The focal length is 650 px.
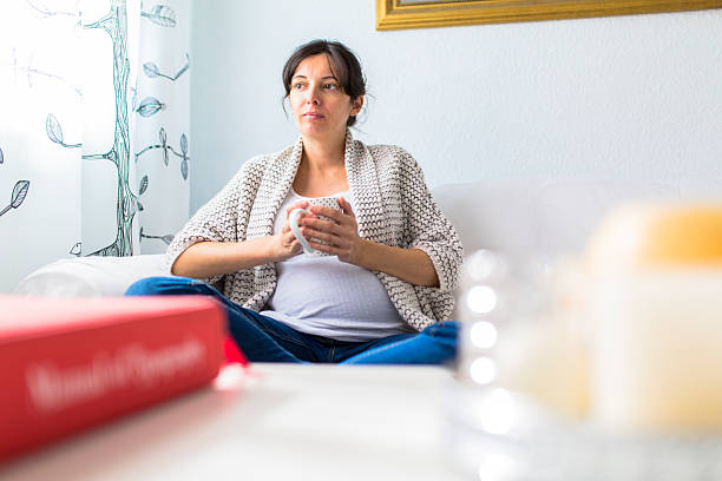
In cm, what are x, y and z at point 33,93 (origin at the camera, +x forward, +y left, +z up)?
(142, 71, 32)

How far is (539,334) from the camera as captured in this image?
0.24 metres

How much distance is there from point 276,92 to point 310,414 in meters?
1.82

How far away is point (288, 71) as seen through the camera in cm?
165

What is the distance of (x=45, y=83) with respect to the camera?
1.46m

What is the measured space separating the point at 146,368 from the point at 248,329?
0.76 meters

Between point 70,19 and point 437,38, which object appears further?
point 437,38

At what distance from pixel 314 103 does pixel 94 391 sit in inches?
52.4

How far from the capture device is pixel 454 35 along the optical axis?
1.93 meters

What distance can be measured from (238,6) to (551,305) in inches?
81.4

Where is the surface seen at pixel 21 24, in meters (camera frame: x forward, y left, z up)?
(1.37, 0.71, 0.45)

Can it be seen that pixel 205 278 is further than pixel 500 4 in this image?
No

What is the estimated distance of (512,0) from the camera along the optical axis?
1877 mm

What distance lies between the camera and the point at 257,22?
2.09 metres

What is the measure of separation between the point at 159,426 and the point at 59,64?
139 cm

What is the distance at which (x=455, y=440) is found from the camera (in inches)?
10.1

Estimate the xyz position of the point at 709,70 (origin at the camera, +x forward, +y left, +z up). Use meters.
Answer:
(1.79, -0.95, 0.47)

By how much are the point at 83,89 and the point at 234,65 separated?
0.60m

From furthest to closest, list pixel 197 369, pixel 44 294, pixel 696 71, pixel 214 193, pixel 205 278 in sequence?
pixel 214 193 → pixel 696 71 → pixel 205 278 → pixel 44 294 → pixel 197 369

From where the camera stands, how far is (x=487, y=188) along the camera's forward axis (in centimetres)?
167

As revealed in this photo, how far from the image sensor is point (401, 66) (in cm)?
197

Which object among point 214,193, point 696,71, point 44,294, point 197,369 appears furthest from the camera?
point 214,193

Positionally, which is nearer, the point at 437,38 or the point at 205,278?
the point at 205,278
